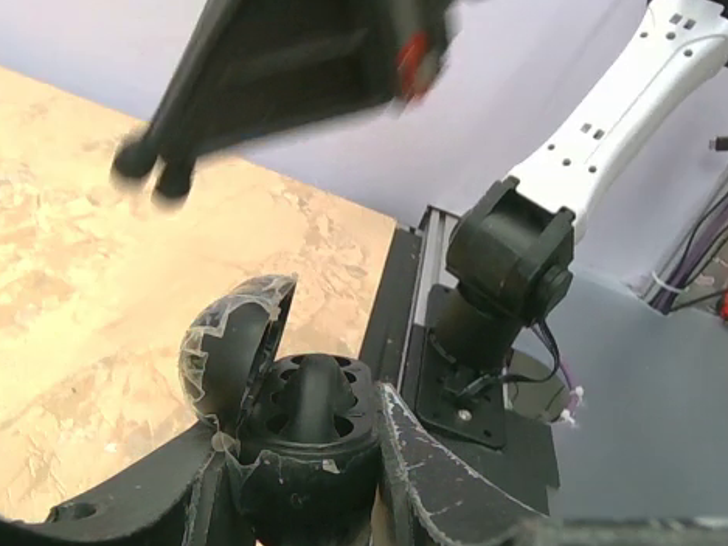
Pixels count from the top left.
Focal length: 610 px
Question: depth of pixel <201, 279>
In inches, please.
Answer: 19.6 in

Question: Which is farther from the spot the photo was taken from, pixel <233, 214> or pixel <132, 13>?
Answer: pixel <132, 13>

Question: Given pixel <565, 217> and pixel <81, 146>, return the one closer to the camera.
Answer: pixel <565, 217>

